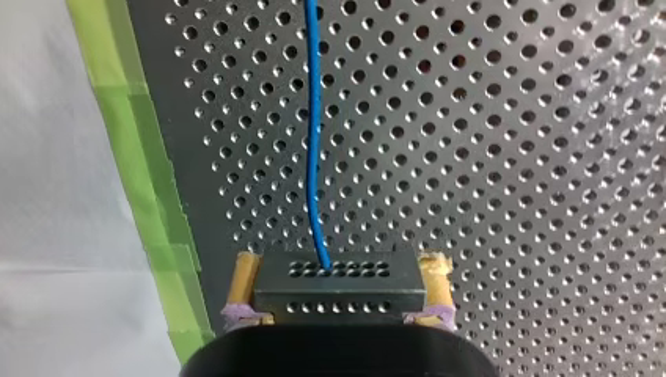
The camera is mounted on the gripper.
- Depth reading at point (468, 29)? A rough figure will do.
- approx. 28 cm
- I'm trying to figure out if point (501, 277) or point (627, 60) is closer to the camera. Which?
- point (627, 60)
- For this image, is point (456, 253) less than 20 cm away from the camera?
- nope
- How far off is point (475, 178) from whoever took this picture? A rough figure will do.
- approx. 32 cm
